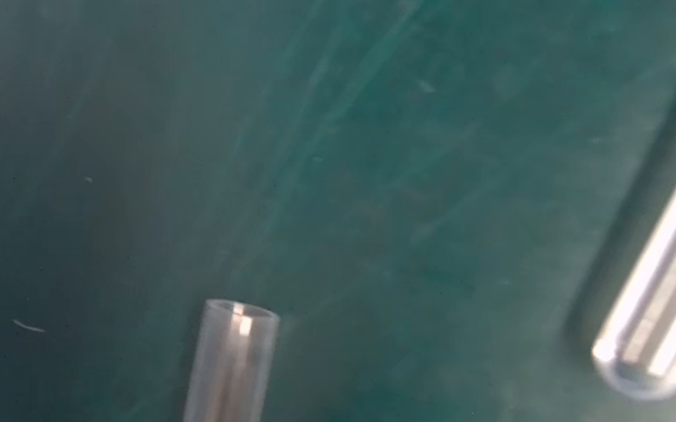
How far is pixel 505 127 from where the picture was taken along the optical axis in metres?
0.116

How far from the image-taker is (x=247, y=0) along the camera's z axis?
0.126 meters

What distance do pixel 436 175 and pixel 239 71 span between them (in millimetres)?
47

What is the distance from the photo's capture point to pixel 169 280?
0.126 metres

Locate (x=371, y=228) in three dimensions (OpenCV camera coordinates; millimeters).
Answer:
(6, 4, 119)

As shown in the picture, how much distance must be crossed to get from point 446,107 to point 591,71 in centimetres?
2.7

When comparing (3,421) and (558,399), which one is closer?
(558,399)

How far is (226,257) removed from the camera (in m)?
0.124

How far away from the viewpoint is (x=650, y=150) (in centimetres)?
11.1

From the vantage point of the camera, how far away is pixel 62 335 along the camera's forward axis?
0.131 meters

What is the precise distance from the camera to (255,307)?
12.3cm

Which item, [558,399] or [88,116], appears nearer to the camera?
[558,399]

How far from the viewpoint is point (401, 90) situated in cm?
11.9

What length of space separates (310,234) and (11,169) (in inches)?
3.01

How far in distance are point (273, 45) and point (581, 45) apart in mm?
60

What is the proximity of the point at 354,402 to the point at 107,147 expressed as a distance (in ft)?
0.255

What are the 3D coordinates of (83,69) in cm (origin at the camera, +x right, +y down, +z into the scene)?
(-6.0, -3.1, 13.3)

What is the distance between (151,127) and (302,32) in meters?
0.039

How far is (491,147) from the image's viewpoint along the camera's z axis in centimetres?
11.6

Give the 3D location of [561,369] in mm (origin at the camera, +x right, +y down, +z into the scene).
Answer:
(42, 29, 112)
